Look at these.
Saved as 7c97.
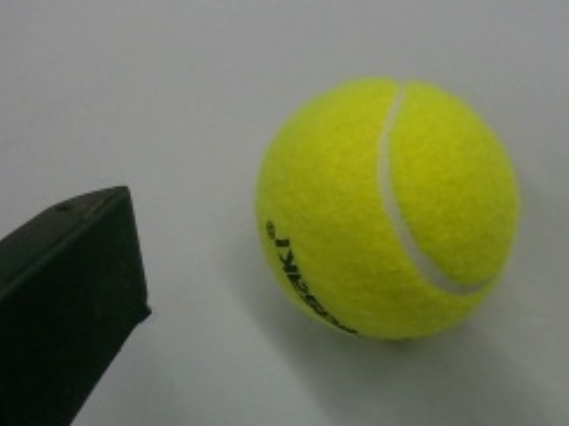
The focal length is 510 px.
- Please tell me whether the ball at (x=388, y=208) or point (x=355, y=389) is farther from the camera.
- Point (x=355, y=389).
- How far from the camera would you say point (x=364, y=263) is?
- About 10.3 centimetres.
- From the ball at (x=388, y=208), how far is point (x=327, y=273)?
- About 1.9 centimetres.
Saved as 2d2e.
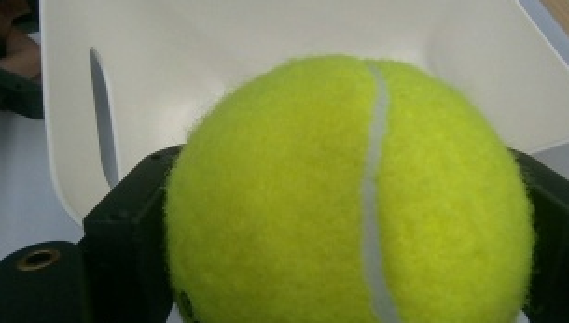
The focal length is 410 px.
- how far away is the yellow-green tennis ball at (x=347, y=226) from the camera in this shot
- About 5.5 centimetres.
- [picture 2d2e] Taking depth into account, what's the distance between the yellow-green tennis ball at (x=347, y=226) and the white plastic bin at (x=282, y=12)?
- About 25.8 centimetres.
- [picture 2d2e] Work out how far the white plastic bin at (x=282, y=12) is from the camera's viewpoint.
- About 28.7 centimetres.
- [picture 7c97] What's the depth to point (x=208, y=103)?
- About 20.9 centimetres.
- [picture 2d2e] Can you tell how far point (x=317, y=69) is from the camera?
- About 6.9 centimetres.
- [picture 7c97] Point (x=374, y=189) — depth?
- About 10.1 centimetres.
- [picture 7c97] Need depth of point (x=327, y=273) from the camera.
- About 10.7 centimetres.
